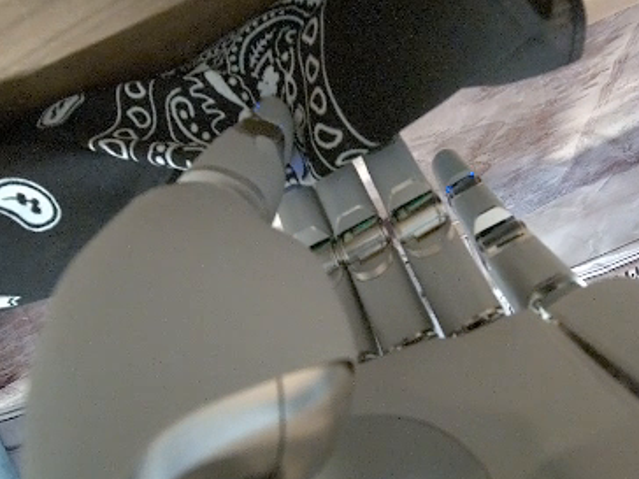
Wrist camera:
Point (466, 127) farther than point (79, 34) by? A rough figure will do.
396 millimeters.

distance camera point (624, 134)
A rough figure will do.
485 millimeters.

how far away is point (590, 6) from the camera in this shot
A rough figure will do.
385 millimeters.

What depth would a depth sensor at the camera report for point (316, 85)? A rough figure will do.
123 millimeters.

How far back from the lens is point (346, 228)? A rough figure will do.
123 millimeters.

How far does the camera sit from point (439, 127)? A rough figure will do.
542 millimeters.

Tell me the distance between point (466, 127) and point (316, 85). A rough figure will do.
469 millimeters.

What's the 3D distance point (624, 134) to point (79, 34)? A rough figure will do.
596 millimeters.

